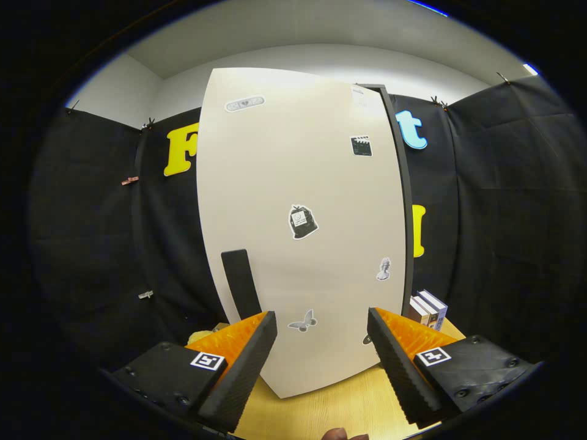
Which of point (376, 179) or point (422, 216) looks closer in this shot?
point (376, 179)

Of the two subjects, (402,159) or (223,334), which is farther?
(402,159)

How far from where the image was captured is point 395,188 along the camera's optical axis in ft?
1.089

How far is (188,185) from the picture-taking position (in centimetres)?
79.2

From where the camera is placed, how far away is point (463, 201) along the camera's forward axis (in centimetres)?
75.8

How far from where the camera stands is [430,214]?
813 millimetres

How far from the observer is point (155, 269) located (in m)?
0.777

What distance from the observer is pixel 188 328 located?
81.3 centimetres

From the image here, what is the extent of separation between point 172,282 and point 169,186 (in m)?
0.521

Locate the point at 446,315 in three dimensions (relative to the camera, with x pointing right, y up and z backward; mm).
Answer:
(920, -678, -824)

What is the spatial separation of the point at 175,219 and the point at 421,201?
3.777ft

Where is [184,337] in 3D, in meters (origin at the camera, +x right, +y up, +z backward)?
(-0.620, -0.701, -0.784)

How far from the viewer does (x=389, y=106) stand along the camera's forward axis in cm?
32.5

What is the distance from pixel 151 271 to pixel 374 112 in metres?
1.095

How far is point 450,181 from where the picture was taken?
30.65 inches

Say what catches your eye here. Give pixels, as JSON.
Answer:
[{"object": "butterfly", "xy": [304, 324]}, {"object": "shoe cabinet", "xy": [302, 232]}, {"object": "dark vertical handle", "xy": [241, 283]}, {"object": "clapperboard", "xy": [361, 146]}, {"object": "wooden table", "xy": [345, 409]}]

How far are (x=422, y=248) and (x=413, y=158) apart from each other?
514 millimetres

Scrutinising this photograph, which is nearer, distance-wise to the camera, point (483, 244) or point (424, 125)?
point (483, 244)
